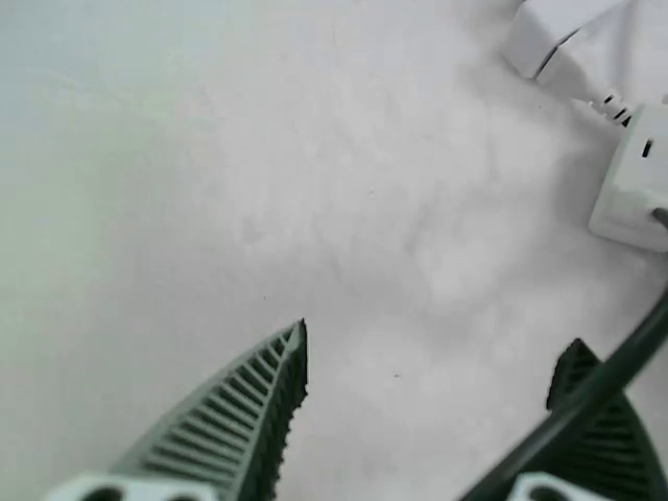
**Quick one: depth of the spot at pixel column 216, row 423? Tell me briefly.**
About 8.8 centimetres from the camera.

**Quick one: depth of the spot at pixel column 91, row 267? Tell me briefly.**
About 20.4 centimetres from the camera.

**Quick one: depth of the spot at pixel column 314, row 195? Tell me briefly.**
About 20.1 centimetres from the camera.

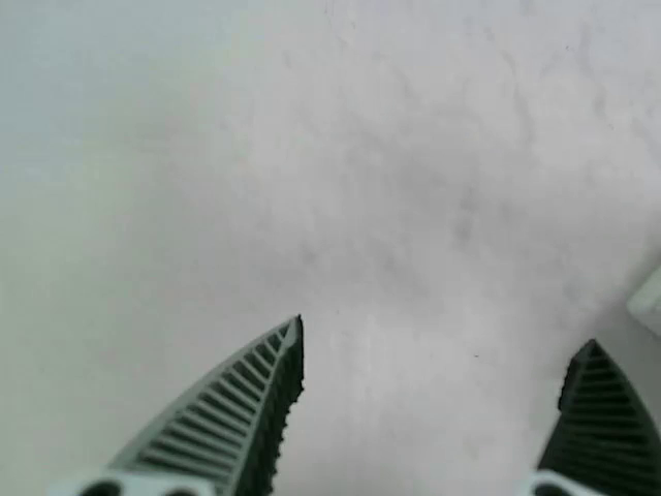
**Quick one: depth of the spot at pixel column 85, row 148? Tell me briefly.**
About 23.8 centimetres from the camera.

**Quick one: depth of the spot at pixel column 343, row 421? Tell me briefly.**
About 19.9 centimetres from the camera.

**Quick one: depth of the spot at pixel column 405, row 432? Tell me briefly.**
About 19.2 centimetres from the camera.

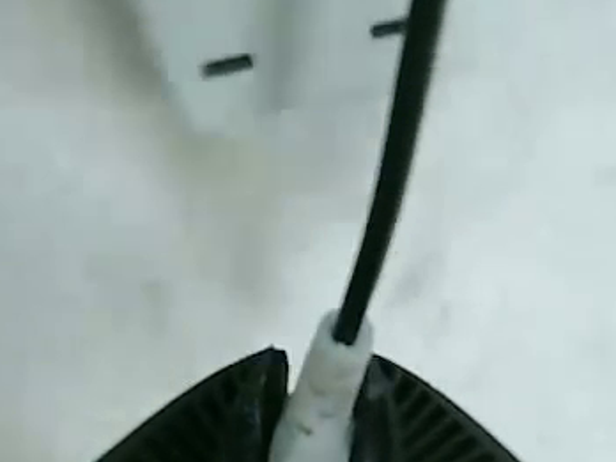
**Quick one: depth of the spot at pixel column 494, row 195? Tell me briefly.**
About 13.5 centimetres from the camera.

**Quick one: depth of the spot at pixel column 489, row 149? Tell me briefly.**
About 13.1 centimetres from the camera.

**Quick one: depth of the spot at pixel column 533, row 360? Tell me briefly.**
About 15.3 centimetres from the camera.

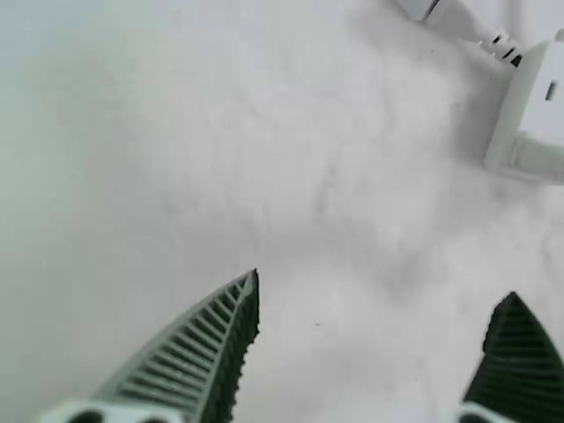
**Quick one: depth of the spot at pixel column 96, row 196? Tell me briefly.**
About 18.4 centimetres from the camera.

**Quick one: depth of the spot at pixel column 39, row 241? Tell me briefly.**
About 18.5 centimetres from the camera.

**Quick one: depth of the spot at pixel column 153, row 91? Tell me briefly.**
About 18.6 centimetres from the camera.

